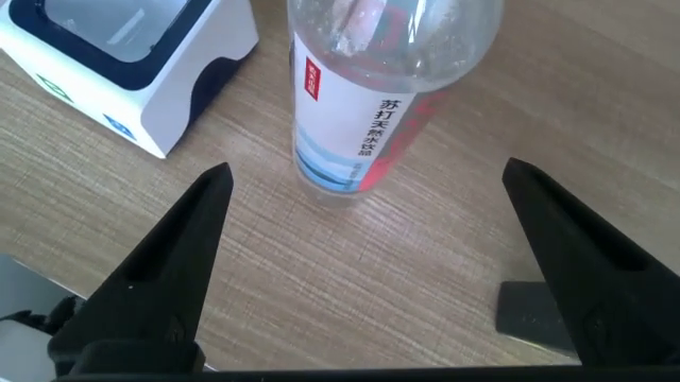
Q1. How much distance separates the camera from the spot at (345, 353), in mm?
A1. around 216 millimetres

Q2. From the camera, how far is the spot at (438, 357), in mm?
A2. around 223 millimetres

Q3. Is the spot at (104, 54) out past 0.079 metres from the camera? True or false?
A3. true

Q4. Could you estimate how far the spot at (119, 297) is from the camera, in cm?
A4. around 7.1 centimetres

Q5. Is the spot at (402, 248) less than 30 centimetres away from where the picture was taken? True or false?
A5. true

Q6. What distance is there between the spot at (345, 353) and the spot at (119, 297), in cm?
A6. around 17.3 centimetres

